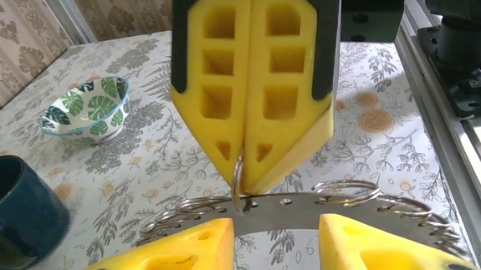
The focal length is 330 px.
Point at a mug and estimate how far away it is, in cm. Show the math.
Pixel: (34, 216)
Edges: (34, 171), (34, 263)
Apparent span = 263 − 171 = 92 px
True span ≈ 9.0 cm
Distance from the camera = focal length × true span ÷ apparent span = 330 × 9.0 ÷ 92 = 32.3 cm
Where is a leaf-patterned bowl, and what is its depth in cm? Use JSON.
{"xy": [89, 114], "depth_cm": 48.9}
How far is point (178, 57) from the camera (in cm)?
10.2
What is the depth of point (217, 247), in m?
0.07
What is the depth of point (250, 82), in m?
0.10
